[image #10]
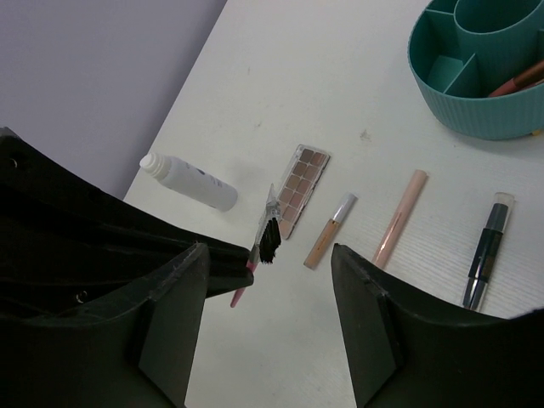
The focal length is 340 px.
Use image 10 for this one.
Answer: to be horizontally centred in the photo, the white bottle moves right.
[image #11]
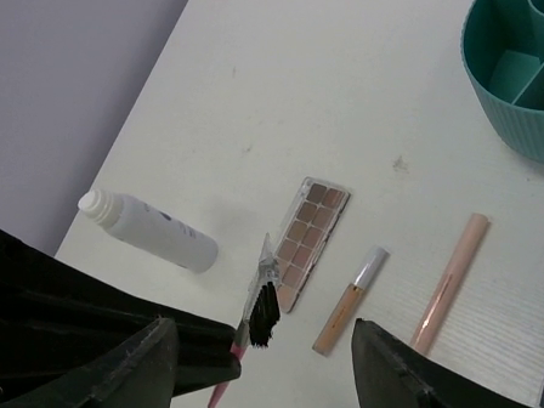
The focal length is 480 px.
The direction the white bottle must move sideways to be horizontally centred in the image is right.
